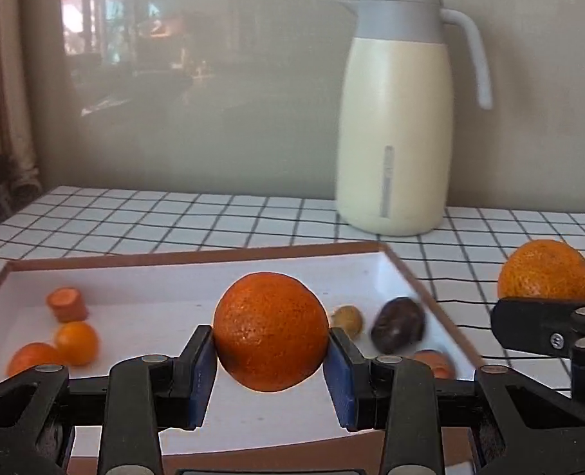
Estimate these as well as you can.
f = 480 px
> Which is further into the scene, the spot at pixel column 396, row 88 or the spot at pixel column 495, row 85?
the spot at pixel column 495, row 85
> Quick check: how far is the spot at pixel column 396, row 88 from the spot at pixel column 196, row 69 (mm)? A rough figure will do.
302 mm
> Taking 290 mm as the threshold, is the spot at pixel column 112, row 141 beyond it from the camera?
yes
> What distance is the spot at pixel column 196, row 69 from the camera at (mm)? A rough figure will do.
641 mm
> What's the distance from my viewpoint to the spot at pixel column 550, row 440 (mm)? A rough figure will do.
66 mm
